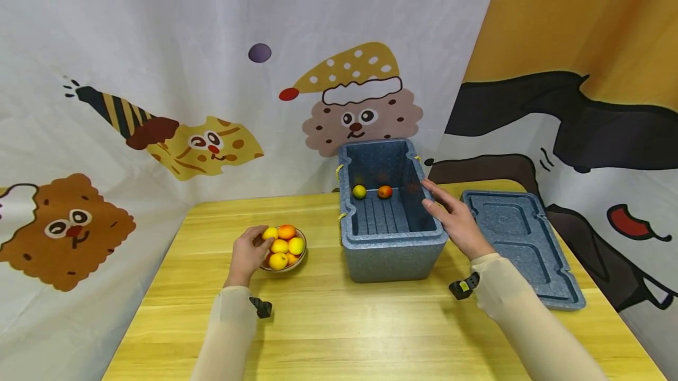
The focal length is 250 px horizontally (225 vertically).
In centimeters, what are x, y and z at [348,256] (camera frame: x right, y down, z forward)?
(2.1, 13.2, 45.1)

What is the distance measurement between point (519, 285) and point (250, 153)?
59.6 cm

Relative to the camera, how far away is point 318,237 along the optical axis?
2.209 feet

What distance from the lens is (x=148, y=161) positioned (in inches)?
22.79

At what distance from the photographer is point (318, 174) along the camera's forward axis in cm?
69.9

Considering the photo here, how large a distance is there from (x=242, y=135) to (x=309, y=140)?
0.151 meters

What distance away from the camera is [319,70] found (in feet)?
1.433

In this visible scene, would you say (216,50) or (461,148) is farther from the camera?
(461,148)

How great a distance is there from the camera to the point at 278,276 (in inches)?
23.62

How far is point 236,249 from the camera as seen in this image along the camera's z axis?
20.27 inches

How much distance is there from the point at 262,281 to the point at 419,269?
0.366 m

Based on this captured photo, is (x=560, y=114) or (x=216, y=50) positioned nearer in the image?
(x=216, y=50)

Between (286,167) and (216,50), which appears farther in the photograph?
(286,167)

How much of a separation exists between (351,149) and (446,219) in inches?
11.67

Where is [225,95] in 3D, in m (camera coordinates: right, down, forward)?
(-0.214, -0.202, 0.474)

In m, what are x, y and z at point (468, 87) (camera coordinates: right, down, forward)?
(0.259, -0.226, 0.490)

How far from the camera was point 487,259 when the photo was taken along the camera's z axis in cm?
38.2

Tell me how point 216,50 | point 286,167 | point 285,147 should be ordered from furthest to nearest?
1. point 286,167
2. point 285,147
3. point 216,50

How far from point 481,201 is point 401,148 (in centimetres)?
27.5

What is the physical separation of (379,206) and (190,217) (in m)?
0.576

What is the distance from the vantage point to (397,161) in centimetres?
65.5

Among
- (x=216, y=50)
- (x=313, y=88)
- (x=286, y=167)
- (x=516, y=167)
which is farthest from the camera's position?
(x=516, y=167)

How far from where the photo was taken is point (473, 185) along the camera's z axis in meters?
0.733
